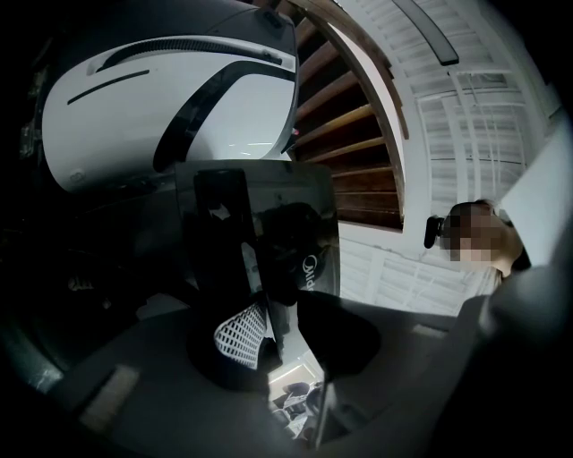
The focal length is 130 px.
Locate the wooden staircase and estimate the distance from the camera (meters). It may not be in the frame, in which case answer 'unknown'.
(x=350, y=117), 0.89 m
